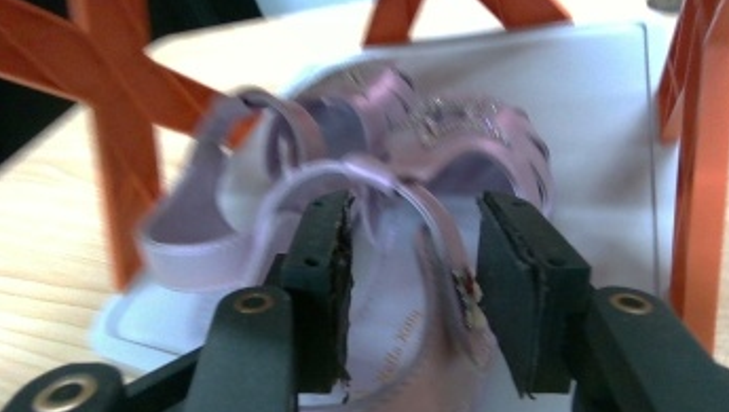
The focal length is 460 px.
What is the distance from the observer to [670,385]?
0.052 m

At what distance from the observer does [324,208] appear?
9.8 cm

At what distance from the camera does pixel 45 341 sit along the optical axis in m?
0.241

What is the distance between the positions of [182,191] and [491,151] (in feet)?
0.385

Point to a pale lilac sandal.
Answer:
(353, 186)

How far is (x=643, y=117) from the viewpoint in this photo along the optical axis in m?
0.200

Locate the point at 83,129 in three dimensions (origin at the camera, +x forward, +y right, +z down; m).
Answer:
(0.437, -0.265, -0.072)

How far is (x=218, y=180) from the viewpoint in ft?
0.636

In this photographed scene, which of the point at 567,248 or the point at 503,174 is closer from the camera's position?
the point at 567,248

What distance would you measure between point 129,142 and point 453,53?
195mm

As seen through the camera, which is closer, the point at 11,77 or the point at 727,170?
the point at 727,170

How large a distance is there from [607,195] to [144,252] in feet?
0.558

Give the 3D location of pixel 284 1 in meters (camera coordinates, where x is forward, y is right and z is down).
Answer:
(1.461, -0.255, -0.656)

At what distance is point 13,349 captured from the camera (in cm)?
24.4

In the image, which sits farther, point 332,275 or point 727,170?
point 727,170

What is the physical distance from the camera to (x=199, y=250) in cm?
13.9

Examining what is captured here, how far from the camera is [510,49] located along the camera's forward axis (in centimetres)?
27.4

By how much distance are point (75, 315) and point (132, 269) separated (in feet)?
0.172
